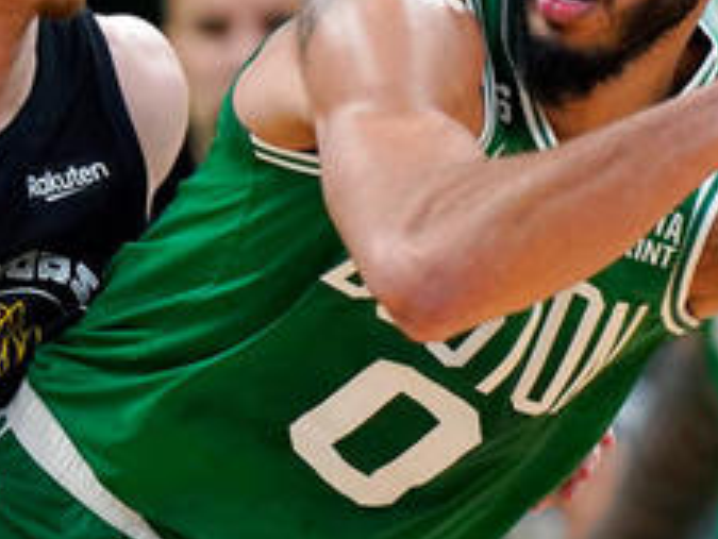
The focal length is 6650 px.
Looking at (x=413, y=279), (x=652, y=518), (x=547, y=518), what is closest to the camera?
(x=413, y=279)

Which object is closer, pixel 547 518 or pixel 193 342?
pixel 193 342

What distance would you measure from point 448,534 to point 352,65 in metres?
1.03

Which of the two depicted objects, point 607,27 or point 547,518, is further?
point 547,518

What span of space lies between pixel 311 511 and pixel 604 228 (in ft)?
3.78

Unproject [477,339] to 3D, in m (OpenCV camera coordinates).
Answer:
(0.17, 0.10, 9.33)

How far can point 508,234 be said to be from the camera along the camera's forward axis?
8437 mm

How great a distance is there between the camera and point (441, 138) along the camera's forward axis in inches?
342

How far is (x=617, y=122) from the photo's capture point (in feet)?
28.3

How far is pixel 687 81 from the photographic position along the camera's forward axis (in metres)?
9.57

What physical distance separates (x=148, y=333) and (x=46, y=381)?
0.24 m

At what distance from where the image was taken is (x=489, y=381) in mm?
9362

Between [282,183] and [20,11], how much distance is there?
61 centimetres

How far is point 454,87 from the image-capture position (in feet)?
29.4

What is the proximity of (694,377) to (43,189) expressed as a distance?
3.05 metres

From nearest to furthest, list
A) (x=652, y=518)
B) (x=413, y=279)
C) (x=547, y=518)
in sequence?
(x=413, y=279) < (x=652, y=518) < (x=547, y=518)

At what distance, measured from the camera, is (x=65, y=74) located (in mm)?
10247

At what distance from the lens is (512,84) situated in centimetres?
927

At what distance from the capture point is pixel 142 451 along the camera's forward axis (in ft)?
31.4

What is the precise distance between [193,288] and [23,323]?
406mm

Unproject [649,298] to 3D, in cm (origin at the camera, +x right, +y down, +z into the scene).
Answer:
(42, 4, 952)

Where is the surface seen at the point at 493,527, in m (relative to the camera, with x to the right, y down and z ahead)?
(0.20, 0.38, 9.83)
